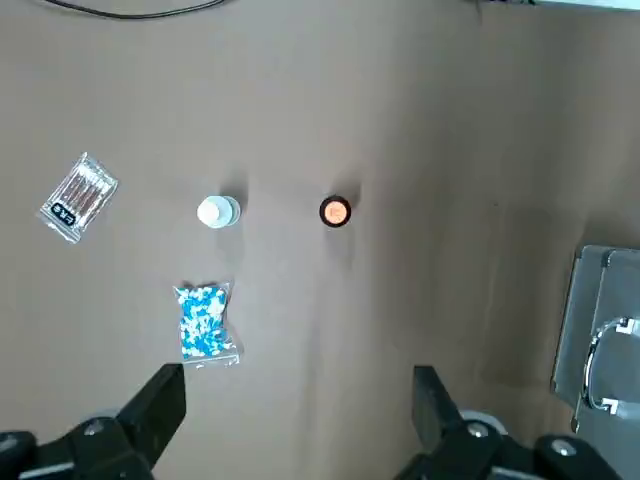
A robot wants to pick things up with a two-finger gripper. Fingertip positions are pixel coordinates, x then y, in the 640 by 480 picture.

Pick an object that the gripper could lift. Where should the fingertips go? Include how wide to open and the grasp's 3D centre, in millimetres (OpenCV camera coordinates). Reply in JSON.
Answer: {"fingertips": [[321, 229], [349, 193]], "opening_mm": 64, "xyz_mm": [19, -48, 546]}

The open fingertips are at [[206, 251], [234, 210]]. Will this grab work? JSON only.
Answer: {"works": false, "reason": "slips"}

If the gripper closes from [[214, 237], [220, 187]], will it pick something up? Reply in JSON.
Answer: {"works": true}

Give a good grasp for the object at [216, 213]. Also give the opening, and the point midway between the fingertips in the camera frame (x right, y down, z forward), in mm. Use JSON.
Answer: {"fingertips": [[215, 189], [219, 234]], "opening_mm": 62, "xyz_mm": [-146, -47, 541]}

